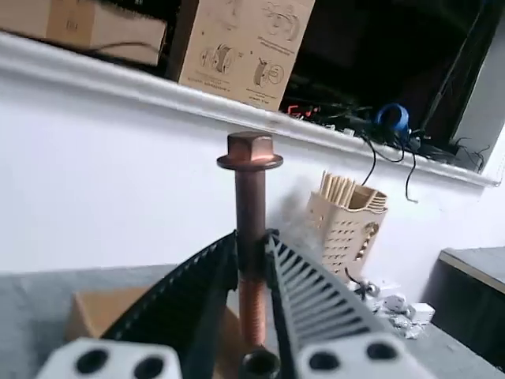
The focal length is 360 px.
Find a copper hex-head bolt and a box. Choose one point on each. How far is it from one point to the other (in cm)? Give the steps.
Copper hex-head bolt: at (251, 155), depth ≈ 12.7 cm
Box: at (233, 50), depth ≈ 55.7 cm
Difference across the image ≈ 20.8 cm
Depth difference = 55.7 - 12.7 = 43.0 cm
Straight-line distance = √(difference across the image² + depth difference²) = √(20.8² + 43.0²) = 47.8 cm
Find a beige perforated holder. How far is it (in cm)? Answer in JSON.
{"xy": [348, 230], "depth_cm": 67.2}
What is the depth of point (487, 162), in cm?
119.1
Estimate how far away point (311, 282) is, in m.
0.103
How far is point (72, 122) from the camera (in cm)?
44.8
